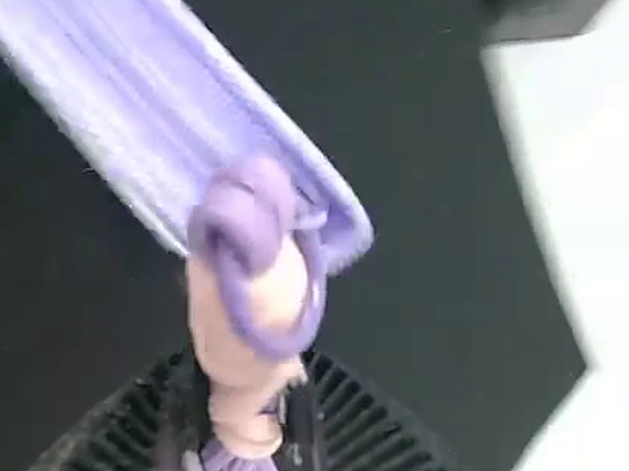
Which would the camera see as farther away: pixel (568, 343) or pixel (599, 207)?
pixel (599, 207)
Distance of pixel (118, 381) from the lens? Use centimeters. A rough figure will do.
34
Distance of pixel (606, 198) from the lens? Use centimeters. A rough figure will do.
87
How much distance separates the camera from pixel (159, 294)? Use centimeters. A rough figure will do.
35
